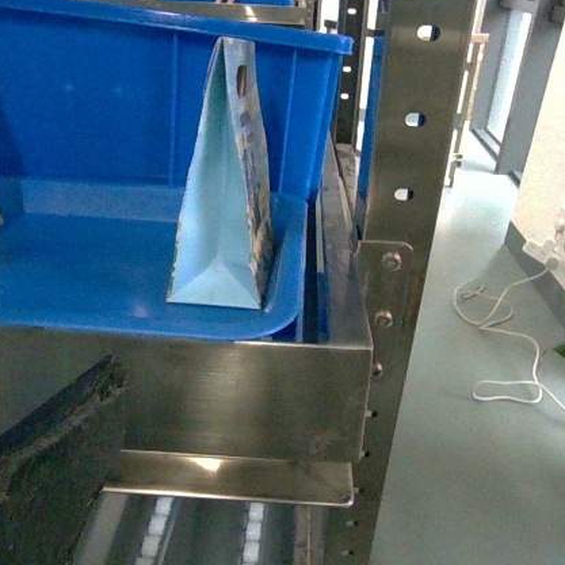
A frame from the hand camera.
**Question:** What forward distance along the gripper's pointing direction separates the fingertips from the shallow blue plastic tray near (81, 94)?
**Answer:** About 38.7 cm

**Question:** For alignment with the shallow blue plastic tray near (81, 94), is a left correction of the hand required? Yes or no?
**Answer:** Yes

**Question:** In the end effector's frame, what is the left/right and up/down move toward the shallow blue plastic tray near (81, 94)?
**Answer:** Left: 20.6 cm, down: 4.5 cm

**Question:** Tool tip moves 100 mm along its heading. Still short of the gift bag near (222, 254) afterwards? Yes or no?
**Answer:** Yes

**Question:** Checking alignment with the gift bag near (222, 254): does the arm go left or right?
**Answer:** Left

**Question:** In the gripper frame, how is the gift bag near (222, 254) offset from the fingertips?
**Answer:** Left: 6.2 cm, down: 9.5 cm, forward: 20.4 cm

